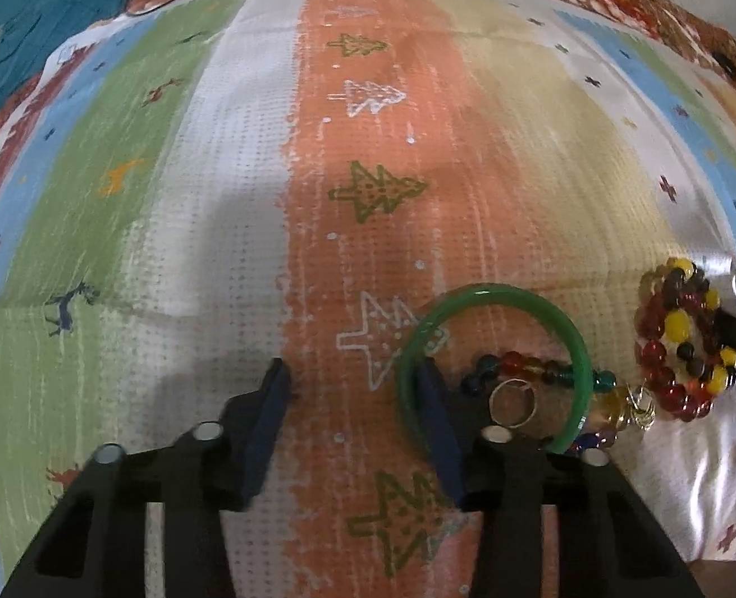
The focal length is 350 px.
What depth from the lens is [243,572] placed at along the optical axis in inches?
3.32

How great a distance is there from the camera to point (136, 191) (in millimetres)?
142

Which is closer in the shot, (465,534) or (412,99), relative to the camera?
(465,534)

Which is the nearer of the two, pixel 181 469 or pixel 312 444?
pixel 181 469

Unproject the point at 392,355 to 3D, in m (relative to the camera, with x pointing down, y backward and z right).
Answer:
(0.020, -0.122, 0.009)

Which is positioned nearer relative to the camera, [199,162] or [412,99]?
[199,162]

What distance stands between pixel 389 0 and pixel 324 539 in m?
0.39

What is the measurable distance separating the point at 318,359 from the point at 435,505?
0.218 ft

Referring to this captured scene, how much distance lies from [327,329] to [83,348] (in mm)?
108

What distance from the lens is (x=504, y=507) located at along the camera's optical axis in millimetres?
53

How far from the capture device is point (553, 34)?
0.772ft

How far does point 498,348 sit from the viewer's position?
0.12 m

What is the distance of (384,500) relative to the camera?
101 mm

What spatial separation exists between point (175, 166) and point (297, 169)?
6.7 cm

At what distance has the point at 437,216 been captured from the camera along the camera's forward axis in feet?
0.47

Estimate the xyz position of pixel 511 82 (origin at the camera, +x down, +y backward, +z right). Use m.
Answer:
(-0.145, -0.186, 0.100)

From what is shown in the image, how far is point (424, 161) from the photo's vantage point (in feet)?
0.51
